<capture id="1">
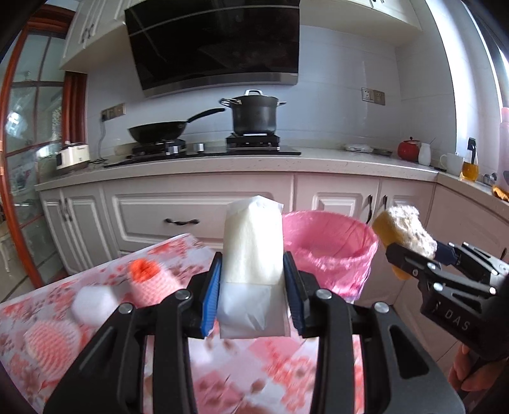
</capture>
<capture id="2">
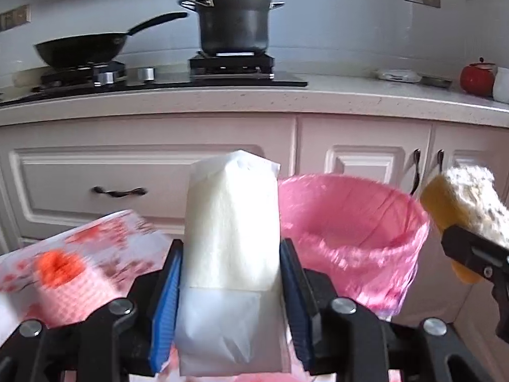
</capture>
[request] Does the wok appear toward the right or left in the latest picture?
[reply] left
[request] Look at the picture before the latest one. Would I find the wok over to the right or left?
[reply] left
